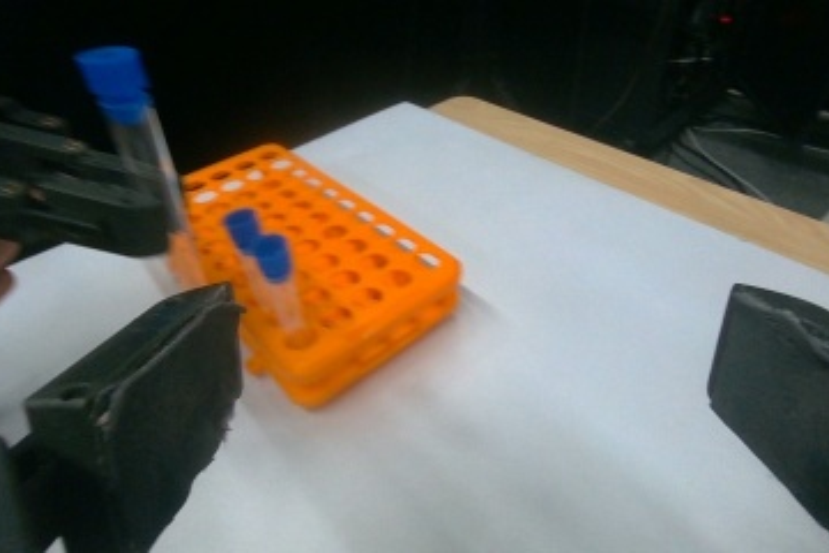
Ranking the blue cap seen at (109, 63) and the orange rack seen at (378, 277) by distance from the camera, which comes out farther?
It's the orange rack.
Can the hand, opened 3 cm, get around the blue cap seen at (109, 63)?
yes
